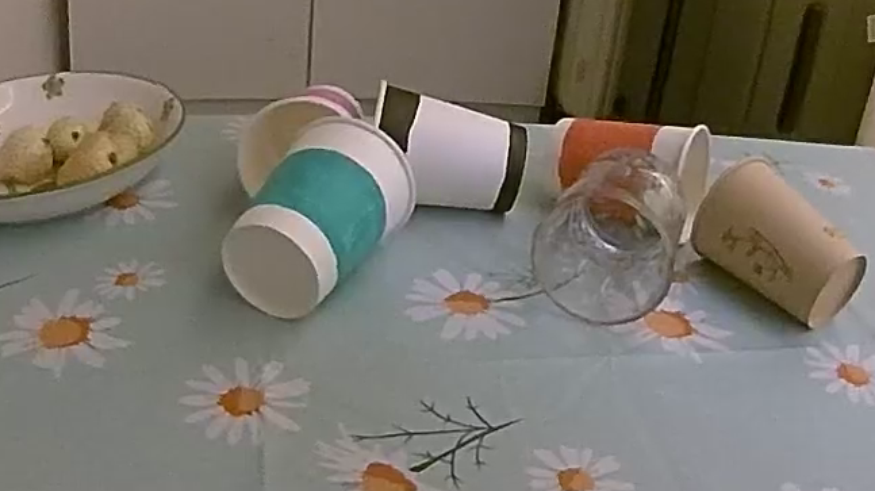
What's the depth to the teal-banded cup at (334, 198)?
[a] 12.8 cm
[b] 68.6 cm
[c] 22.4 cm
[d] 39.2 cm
d
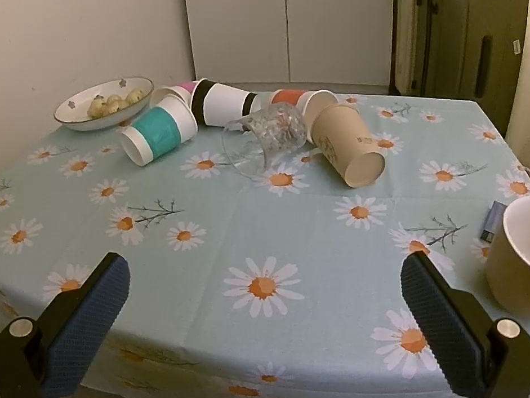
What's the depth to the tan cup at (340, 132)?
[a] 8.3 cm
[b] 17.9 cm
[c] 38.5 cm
c
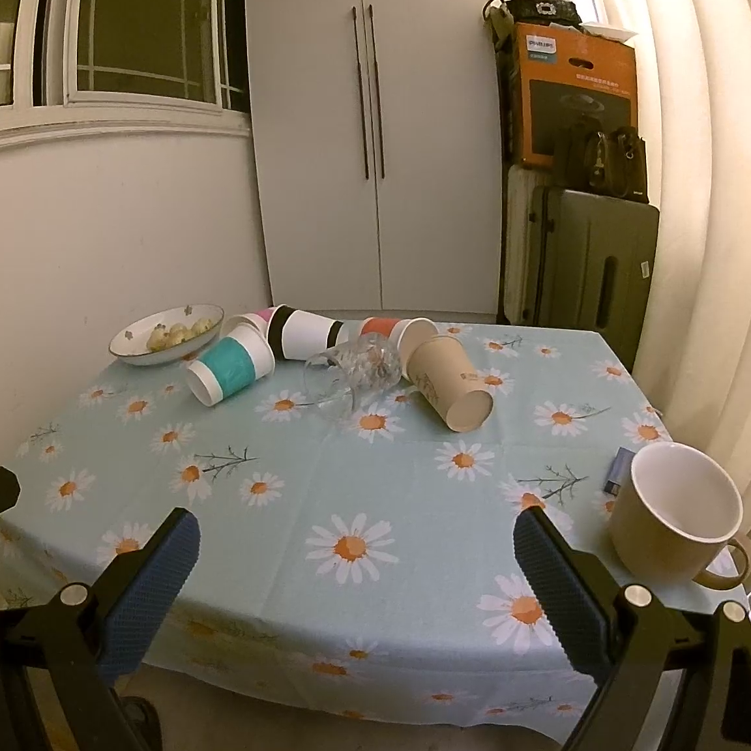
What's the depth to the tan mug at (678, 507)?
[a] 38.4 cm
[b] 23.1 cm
b
